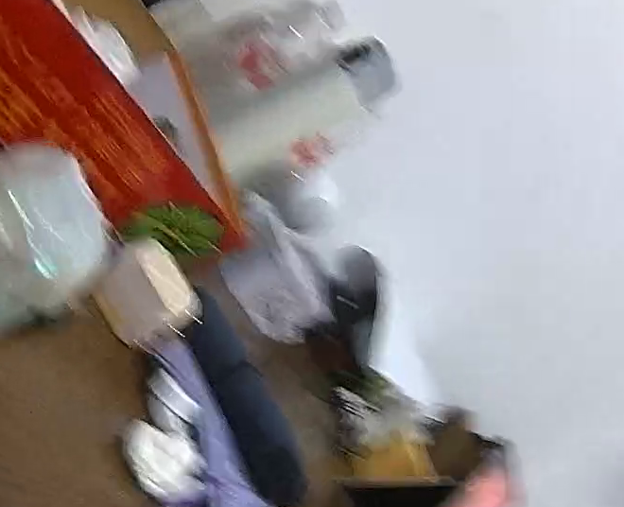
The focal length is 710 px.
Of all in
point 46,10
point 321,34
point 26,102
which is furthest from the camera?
point 321,34

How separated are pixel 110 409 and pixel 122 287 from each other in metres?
0.068

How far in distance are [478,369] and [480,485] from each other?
611 millimetres

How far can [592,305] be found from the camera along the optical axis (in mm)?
1237

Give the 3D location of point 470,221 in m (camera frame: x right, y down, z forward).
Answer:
(0.231, -0.050, 1.015)

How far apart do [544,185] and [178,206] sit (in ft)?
2.482

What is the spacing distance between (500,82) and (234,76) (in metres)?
0.362

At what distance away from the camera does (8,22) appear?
0.259m

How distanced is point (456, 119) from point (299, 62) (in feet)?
0.868

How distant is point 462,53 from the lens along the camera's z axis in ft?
2.675

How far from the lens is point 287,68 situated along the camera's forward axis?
2.279 ft

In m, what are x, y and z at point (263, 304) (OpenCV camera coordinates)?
(-0.047, 0.048, 0.678)

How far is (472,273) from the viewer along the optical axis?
109.0cm

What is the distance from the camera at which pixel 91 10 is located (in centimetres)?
48.8

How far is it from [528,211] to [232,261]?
543 mm

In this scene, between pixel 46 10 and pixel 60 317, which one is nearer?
pixel 46 10

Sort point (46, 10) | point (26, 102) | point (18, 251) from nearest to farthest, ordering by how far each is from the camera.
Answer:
point (18, 251) → point (46, 10) → point (26, 102)

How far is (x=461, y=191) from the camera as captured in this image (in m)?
0.970

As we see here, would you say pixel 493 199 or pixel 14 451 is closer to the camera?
pixel 14 451

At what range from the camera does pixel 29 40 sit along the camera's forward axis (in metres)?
0.268

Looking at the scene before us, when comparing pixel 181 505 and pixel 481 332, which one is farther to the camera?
pixel 481 332

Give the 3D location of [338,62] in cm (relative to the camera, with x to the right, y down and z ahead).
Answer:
(2.7, -17.4, 63.0)

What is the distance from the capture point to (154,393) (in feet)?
1.121
